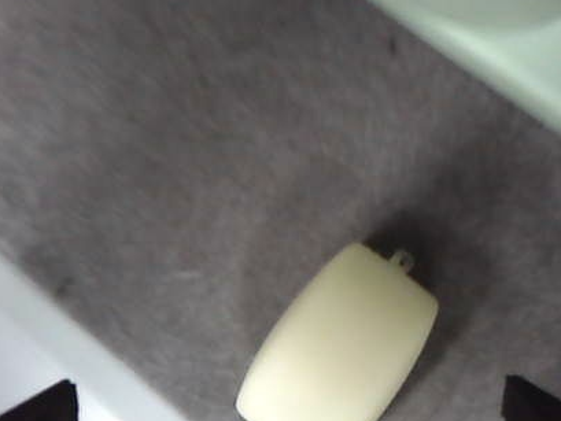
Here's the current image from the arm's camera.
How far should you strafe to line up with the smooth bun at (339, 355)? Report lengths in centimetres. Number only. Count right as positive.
+1.2

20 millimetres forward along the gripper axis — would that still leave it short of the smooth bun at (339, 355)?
yep

